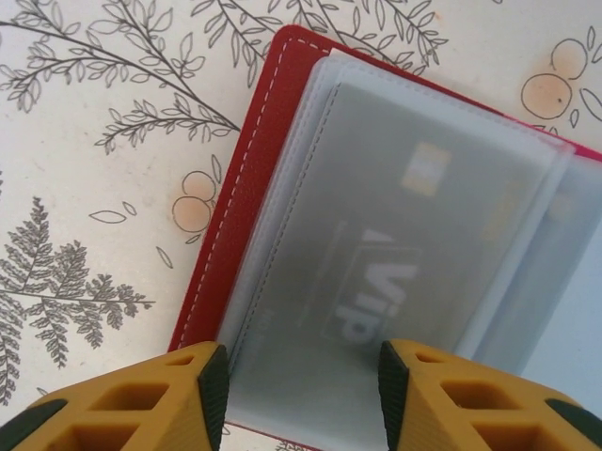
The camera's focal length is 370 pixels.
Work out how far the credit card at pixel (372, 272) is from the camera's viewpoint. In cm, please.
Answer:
9.0
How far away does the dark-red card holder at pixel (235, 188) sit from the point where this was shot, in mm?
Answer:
90
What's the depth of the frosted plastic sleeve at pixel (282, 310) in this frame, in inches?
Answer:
3.6
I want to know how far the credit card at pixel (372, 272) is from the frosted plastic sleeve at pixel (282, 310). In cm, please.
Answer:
2.4
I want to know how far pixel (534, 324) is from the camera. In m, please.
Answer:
0.100
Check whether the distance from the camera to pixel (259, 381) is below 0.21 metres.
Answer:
yes
